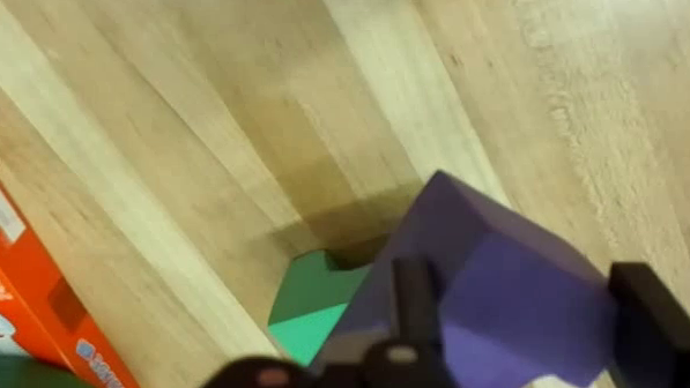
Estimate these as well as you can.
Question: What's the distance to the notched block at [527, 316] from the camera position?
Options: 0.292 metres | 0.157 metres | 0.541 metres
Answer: 0.157 metres

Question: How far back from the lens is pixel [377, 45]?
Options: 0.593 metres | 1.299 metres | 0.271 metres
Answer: 0.271 metres

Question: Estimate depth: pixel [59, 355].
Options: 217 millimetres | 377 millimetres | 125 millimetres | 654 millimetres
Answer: 377 millimetres

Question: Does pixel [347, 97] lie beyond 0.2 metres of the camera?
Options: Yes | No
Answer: Yes

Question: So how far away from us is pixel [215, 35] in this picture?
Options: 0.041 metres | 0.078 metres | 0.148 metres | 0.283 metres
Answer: 0.283 metres

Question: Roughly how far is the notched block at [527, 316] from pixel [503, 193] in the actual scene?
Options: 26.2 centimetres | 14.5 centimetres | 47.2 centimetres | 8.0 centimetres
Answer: 14.5 centimetres

